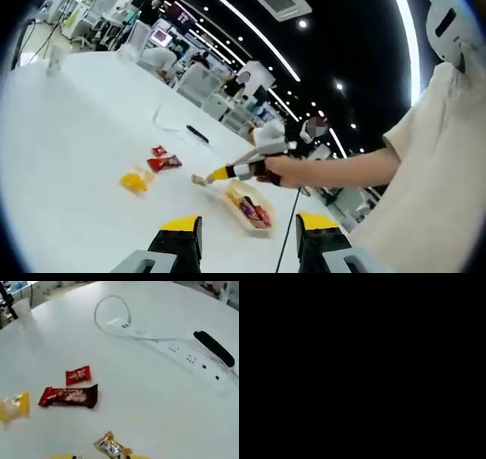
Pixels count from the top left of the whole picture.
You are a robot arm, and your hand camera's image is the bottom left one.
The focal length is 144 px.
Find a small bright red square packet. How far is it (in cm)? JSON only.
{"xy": [78, 376], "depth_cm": 22.9}
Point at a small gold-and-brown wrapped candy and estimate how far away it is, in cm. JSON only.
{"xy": [111, 447], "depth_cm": 16.9}
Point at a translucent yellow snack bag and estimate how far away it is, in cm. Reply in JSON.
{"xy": [13, 407], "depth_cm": 21.0}
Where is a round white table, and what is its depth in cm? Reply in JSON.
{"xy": [167, 405], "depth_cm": 18.9}
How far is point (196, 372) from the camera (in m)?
0.212
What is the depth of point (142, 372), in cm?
22.9
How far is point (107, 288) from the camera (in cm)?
53.4
